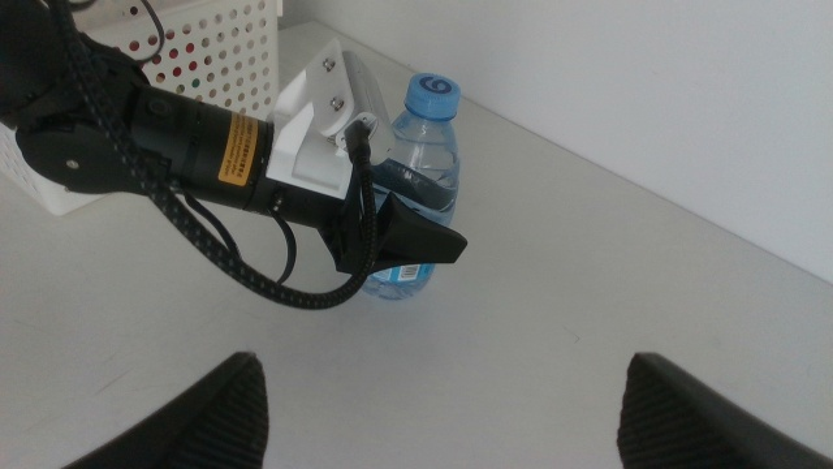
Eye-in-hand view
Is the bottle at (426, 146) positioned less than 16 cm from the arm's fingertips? No.
